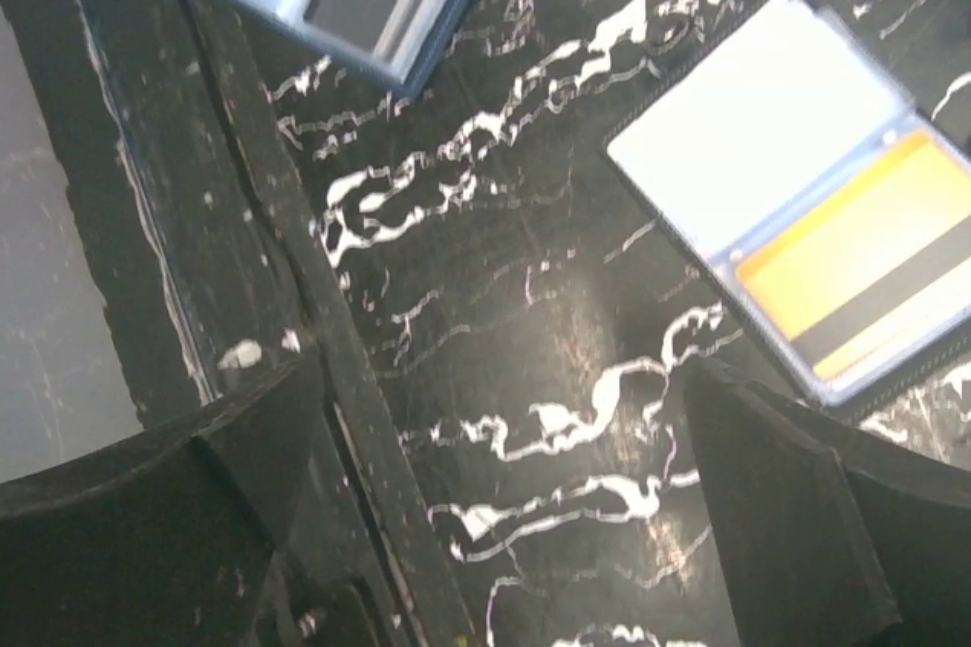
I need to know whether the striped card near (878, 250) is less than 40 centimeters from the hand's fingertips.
yes
